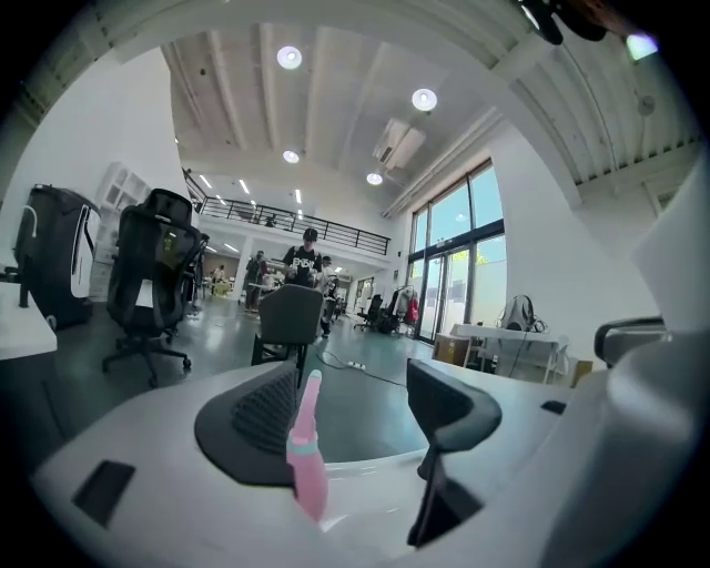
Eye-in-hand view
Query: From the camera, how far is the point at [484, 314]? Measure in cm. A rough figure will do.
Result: 267 centimetres.
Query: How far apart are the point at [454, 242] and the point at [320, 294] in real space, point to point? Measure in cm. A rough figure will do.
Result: 390 centimetres.
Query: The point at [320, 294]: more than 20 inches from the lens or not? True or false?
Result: True.
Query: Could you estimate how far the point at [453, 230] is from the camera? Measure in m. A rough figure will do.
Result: 3.85 metres.
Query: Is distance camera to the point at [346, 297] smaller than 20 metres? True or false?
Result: True.
